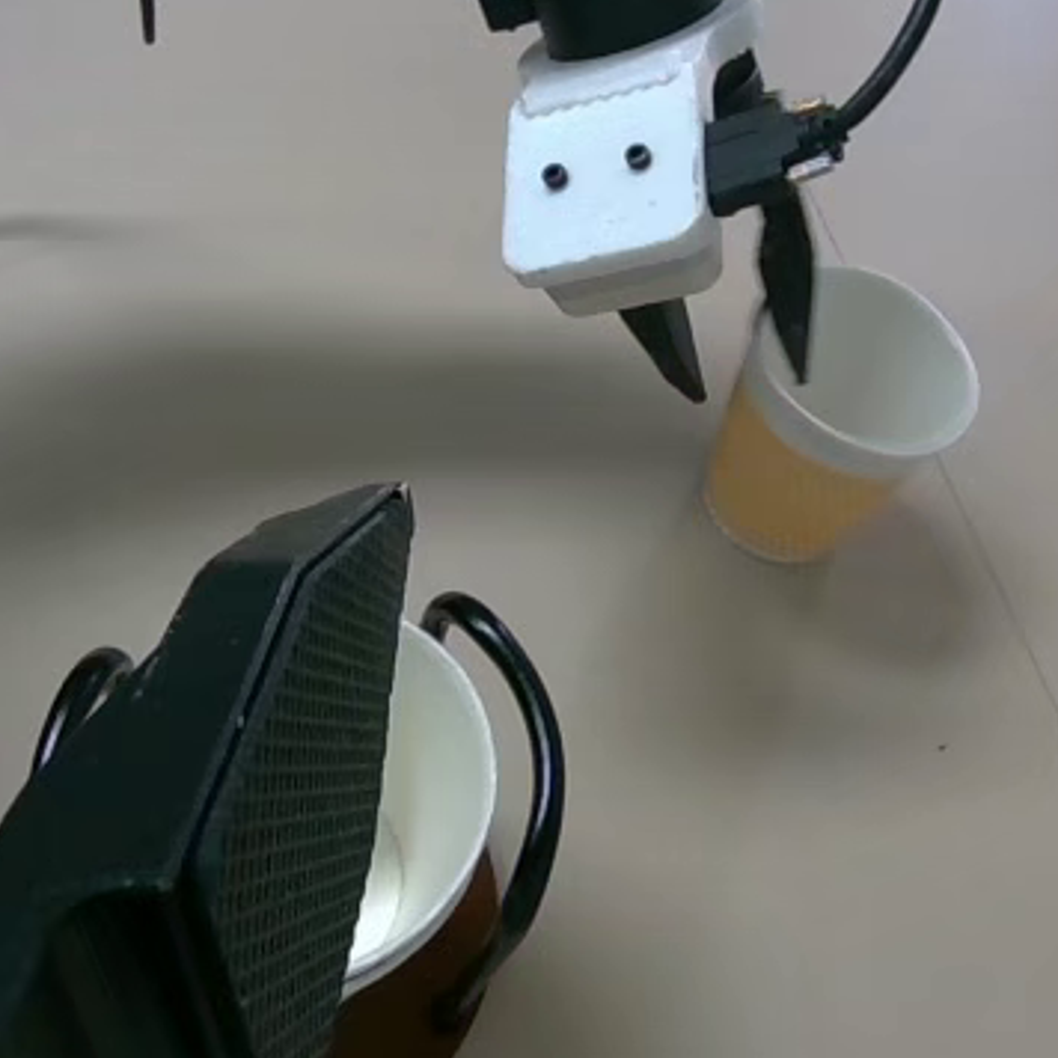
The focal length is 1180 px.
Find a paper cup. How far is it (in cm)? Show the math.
Pixel: (806, 465)
Edges: (712, 509), (934, 311)
Size in pixels = √((934 − 712)² + (509 − 311)²) = 297 px
Actual size ≈ 9.8 cm
Distance from the camera = focal length × actual size / size in pixels = 1180 × 9.8 / 297 = 38.9 cm
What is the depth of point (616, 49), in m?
0.29
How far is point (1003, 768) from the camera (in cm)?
38.3
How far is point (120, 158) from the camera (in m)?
0.43
